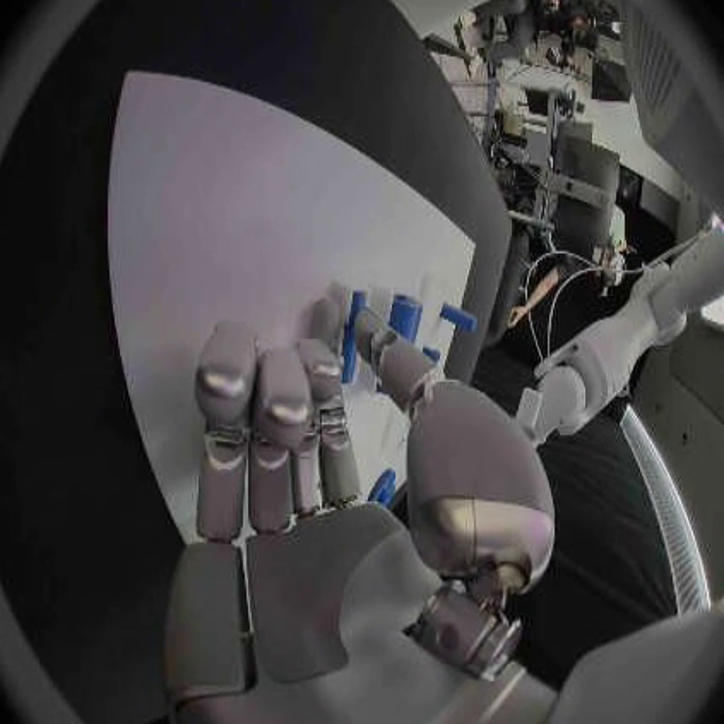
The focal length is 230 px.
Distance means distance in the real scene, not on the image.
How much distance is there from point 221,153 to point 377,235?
0.11m

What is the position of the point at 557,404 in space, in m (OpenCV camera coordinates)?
(0.301, 0.050, 0.276)

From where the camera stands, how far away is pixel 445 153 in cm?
18.9

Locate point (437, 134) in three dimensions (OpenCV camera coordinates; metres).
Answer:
(0.070, -0.171, 0.170)

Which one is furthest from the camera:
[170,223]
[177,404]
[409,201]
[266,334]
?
[409,201]

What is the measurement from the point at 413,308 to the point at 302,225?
0.282 ft

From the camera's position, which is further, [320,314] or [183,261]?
[320,314]

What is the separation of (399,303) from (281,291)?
8.0cm

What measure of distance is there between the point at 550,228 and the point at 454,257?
44.47 inches

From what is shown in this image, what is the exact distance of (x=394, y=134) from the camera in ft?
0.44

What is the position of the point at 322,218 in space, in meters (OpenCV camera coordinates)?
(-0.021, -0.063, 0.115)

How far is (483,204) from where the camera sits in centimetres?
31.1

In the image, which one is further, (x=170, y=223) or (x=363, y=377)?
(x=363, y=377)

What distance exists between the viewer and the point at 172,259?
67mm

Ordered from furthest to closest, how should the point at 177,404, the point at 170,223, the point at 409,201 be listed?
the point at 409,201
the point at 177,404
the point at 170,223

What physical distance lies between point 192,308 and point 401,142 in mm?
164

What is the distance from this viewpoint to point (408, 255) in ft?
0.61

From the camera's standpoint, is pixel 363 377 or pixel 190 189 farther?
pixel 363 377

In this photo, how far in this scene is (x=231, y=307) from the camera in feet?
0.31

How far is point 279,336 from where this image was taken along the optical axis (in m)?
0.12

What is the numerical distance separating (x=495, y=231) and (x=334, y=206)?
0.45 m

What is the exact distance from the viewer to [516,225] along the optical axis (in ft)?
3.53

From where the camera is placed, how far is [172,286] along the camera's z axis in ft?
0.23
